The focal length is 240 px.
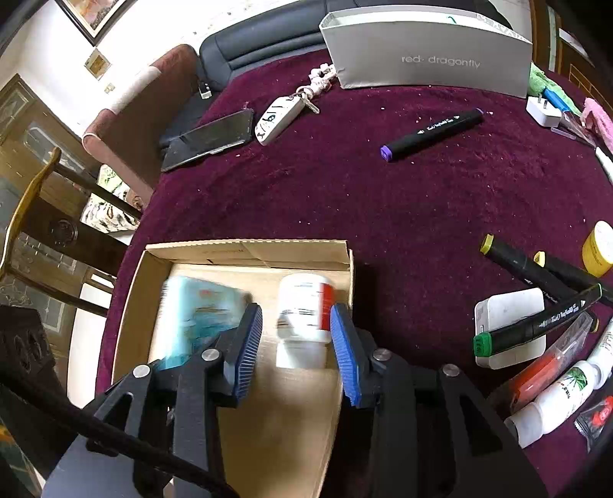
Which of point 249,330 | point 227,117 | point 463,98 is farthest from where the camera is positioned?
point 227,117

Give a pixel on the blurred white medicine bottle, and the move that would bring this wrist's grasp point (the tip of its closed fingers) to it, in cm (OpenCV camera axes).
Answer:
(304,316), offset (0.4, -0.2, -0.4)

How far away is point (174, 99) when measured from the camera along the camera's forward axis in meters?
1.03

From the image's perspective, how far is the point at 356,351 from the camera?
0.08m

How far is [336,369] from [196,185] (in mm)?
261

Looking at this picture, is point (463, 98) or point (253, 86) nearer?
point (463, 98)

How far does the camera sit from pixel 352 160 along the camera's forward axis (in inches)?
8.05

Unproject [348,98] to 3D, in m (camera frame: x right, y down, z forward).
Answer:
(0.068, -0.195, 0.248)

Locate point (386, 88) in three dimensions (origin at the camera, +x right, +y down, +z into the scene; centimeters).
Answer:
(11.9, -21.1, 23.4)

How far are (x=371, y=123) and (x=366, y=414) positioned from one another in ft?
0.86

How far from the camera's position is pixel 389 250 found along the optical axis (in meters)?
0.16

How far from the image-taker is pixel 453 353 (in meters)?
0.11

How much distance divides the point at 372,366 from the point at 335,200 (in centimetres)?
14.6

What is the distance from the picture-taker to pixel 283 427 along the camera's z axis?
12.9 centimetres

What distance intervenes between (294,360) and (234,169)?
0.730 feet

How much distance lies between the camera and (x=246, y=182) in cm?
24.3

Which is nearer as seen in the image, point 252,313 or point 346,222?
point 252,313

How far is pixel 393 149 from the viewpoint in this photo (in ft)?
0.59
